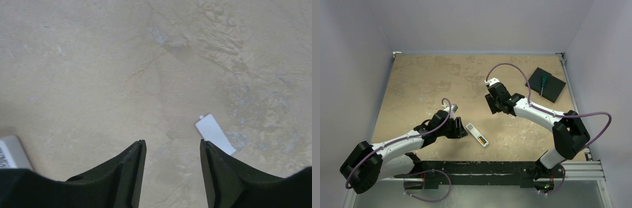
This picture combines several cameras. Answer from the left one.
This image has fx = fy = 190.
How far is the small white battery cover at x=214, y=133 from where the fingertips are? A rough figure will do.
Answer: 10 centimetres
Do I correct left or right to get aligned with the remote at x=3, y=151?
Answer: left
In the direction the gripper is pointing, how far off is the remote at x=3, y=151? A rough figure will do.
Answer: 1 centimetre
